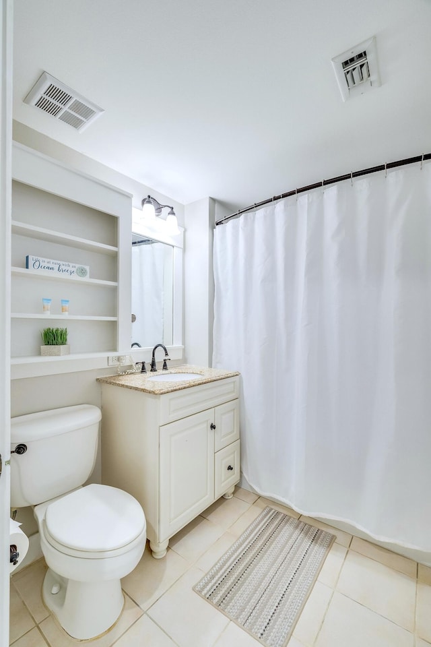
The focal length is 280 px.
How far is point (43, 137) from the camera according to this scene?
1.53 metres

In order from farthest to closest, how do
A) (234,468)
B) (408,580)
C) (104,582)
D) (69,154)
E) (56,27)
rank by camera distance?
(234,468) → (69,154) → (408,580) → (104,582) → (56,27)

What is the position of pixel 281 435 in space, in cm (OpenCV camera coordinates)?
(44, 75, 191)

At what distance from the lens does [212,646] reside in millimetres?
1092

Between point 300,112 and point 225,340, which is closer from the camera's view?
point 300,112

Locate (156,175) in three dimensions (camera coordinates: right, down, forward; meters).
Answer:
(-0.41, -1.02, 1.96)

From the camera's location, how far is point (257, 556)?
60.1 inches

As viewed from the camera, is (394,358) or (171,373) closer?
(394,358)

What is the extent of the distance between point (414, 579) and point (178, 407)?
56.5 inches

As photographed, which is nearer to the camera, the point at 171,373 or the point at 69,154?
the point at 69,154

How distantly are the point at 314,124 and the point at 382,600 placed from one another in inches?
90.0

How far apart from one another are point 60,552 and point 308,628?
41.1 inches

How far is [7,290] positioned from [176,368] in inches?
64.1

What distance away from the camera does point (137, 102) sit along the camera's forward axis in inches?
52.1

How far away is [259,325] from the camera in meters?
2.00

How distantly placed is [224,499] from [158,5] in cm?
255

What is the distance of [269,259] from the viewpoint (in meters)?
1.96

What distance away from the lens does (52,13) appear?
3.10 ft

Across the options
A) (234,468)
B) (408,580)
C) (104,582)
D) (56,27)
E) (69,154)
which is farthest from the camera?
(234,468)

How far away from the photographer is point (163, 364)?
2.12 m

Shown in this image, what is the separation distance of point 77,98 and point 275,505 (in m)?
2.60

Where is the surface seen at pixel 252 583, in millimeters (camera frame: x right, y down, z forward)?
(176, 1245, 1359)

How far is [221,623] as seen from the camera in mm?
1179
